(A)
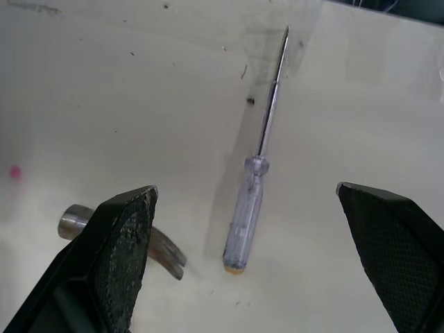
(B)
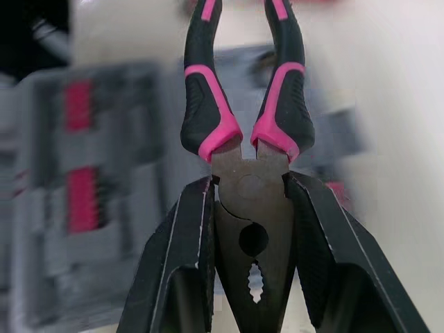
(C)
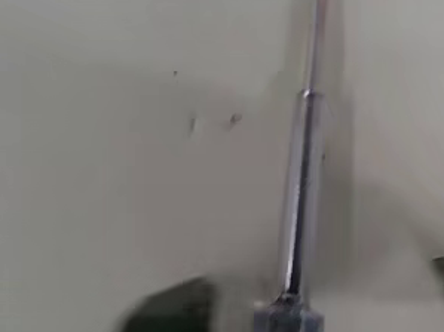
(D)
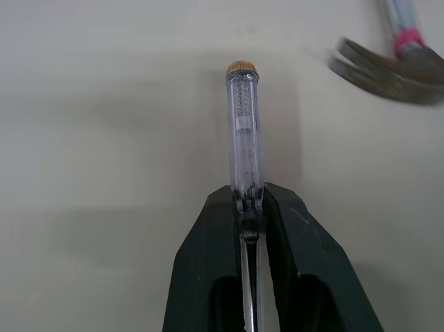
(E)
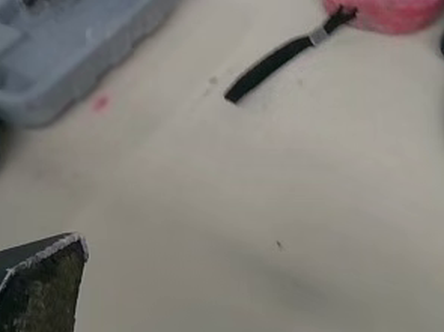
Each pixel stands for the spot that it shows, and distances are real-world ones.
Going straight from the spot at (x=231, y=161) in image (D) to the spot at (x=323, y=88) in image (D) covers 5.8 centimetres.
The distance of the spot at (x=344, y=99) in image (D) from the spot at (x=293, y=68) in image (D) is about 2.6 centimetres.
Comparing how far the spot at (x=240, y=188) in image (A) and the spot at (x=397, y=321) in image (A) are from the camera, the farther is the spot at (x=240, y=188) in image (A).
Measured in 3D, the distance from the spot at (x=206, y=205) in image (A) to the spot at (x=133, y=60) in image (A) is 8.3 centimetres.
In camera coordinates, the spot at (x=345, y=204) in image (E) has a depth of 22.3 centimetres.
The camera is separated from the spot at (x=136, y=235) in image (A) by 8.1 centimetres.
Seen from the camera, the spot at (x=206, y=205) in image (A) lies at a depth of 15.1 centimetres.
